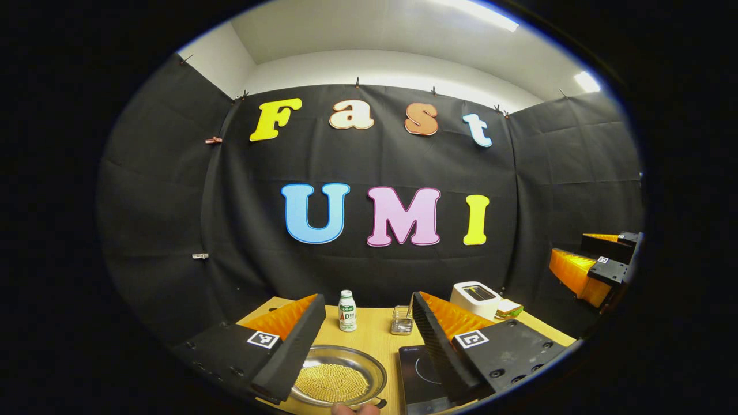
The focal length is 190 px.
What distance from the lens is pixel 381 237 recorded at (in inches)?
33.74

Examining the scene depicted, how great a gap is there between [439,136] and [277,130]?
0.93 meters

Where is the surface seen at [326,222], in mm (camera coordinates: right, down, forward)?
(-198, 60, 855)

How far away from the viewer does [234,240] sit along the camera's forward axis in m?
0.82

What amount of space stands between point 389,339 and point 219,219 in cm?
110.0

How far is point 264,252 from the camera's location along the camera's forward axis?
81.9 centimetres

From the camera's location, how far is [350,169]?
87.3 cm

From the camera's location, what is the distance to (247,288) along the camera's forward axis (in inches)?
31.24

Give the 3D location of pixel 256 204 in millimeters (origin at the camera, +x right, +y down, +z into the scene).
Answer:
(-583, -36, 845)

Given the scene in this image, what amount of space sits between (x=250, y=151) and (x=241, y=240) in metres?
0.58

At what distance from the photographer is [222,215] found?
831 mm

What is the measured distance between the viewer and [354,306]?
564 mm

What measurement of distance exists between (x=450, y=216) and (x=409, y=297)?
513 mm

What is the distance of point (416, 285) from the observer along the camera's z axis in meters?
0.84

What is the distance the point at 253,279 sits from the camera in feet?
2.63

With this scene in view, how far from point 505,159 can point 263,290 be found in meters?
1.68

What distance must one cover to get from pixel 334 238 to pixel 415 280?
47.0 centimetres

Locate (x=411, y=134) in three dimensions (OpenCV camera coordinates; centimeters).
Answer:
(23.3, -46.4, 89.2)
